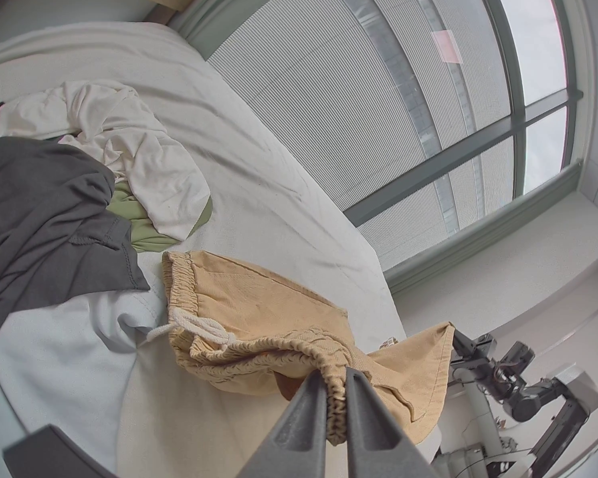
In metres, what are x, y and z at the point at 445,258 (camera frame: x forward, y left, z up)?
(1.634, -1.351, -0.158)

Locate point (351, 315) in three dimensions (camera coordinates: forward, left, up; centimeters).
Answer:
(59.0, -15.6, -23.2)

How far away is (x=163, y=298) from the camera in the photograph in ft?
0.697

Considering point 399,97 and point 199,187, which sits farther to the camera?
point 399,97

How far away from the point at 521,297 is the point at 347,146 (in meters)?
2.000

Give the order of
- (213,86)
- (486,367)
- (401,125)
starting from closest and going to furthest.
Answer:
(486,367) → (213,86) → (401,125)

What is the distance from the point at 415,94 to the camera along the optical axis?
997 millimetres

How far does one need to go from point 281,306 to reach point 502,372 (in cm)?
47.4

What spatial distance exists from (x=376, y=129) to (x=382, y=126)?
0.140ft

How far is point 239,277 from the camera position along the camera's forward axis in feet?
0.973

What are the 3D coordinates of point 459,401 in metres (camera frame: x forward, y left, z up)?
(1.396, -1.681, -1.734)

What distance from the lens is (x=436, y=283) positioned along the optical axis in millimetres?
1770

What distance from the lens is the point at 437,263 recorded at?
65.87 inches

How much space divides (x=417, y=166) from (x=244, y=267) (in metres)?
1.482

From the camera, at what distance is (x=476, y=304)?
142.9cm

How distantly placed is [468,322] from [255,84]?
239.6cm

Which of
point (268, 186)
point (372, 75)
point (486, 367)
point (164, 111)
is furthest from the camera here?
point (372, 75)

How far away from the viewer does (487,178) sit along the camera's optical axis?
128.5cm

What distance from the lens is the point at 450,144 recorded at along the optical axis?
119.4 centimetres

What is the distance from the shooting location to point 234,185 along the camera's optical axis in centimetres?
46.4

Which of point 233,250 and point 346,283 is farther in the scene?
point 346,283

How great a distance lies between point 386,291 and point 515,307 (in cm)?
137.5

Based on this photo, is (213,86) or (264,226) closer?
(264,226)
